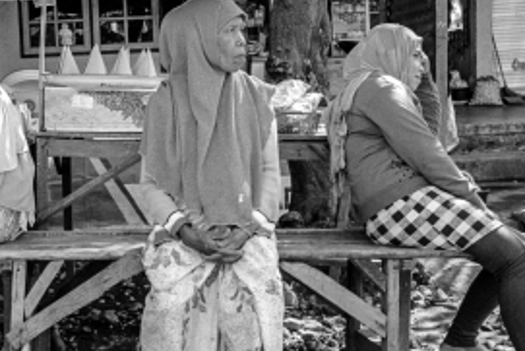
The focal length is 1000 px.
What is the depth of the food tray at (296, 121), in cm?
532.8
